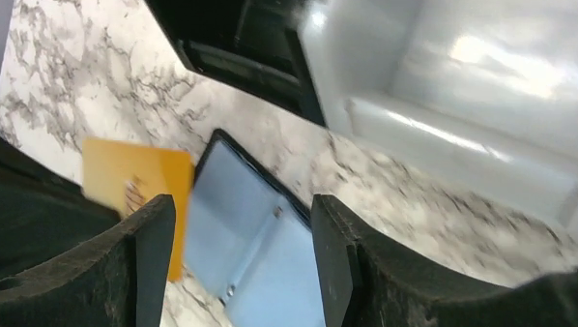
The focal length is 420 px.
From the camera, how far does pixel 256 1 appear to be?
275 mm

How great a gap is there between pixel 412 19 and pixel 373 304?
0.17m

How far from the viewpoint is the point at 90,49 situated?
0.41 m

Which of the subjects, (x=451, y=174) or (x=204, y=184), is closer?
(x=451, y=174)

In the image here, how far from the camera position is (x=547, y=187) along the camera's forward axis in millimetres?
151

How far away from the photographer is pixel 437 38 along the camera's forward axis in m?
0.21

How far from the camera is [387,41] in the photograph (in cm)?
19.9

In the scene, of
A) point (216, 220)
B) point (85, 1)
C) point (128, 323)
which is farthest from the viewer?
point (85, 1)

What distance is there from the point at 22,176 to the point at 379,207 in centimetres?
18.4

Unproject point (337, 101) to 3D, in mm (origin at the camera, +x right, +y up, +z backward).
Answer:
(22, 28, -190)

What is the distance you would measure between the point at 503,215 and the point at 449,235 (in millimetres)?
26

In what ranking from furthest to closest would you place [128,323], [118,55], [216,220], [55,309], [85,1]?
[85,1], [118,55], [216,220], [128,323], [55,309]

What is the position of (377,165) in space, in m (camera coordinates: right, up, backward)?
(0.048, -0.001, -0.234)

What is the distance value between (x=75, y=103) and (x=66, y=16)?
10.0 centimetres

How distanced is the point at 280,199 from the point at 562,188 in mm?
157

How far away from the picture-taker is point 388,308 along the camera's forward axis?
0.228ft

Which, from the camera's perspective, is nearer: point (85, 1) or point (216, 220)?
point (216, 220)

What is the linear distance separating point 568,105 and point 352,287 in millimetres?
143

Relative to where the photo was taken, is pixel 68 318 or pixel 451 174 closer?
pixel 68 318

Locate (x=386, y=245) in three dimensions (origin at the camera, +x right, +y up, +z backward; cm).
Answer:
(2.2, -1.9, -9.8)

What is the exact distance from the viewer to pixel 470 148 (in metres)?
0.17

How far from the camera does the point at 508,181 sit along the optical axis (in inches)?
6.36

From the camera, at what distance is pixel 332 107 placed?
0.20 metres
